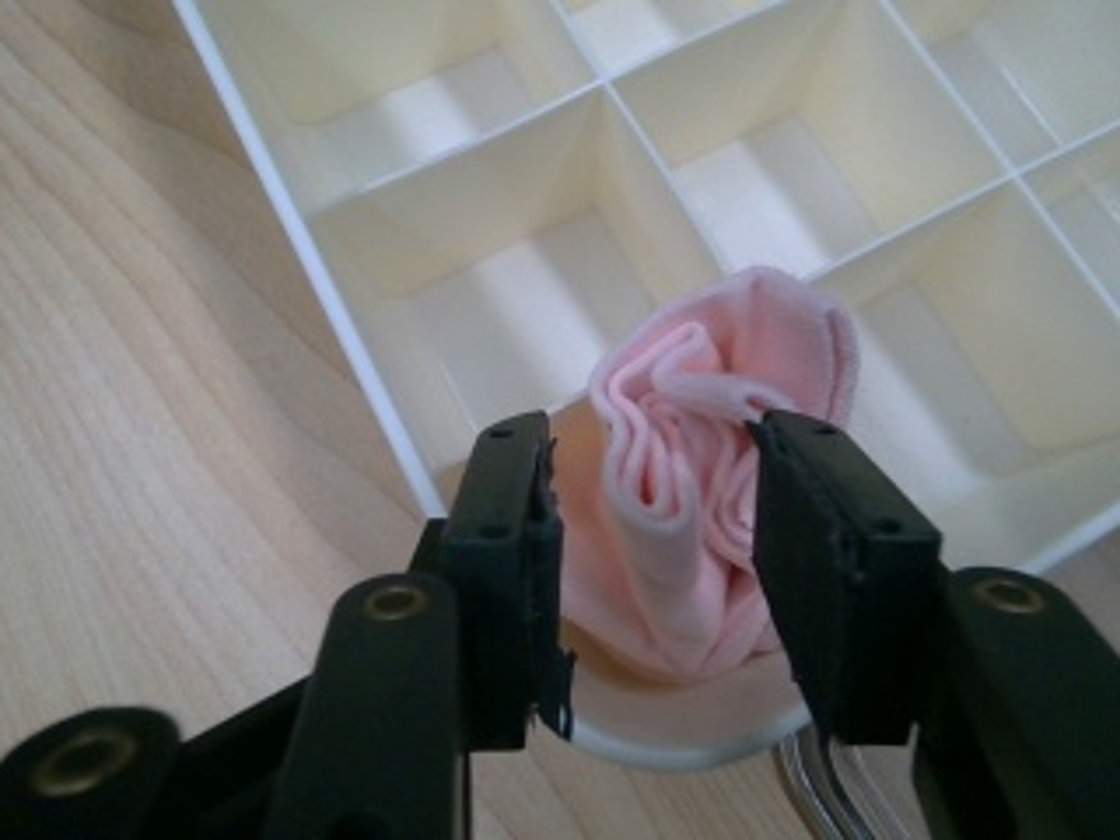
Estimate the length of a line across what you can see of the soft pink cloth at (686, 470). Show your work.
Real span ≈ 7.2 cm
Edges: (630, 663), (745, 270)
Span in the image = √((745 − 630)² + (663 − 270)²) = 409 px
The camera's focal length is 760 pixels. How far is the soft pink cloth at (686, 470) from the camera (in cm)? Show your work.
Depth = focal length × real span / span in the image = 760 × 7.2 / 409 = 13.4 cm
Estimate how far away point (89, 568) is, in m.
0.178
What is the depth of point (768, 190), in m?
0.203
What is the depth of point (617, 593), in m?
0.138
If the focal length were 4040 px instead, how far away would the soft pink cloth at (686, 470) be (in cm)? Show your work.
Depth = focal length × real span / span in the image = 4040 × 7.2 / 409 = 71.1 cm
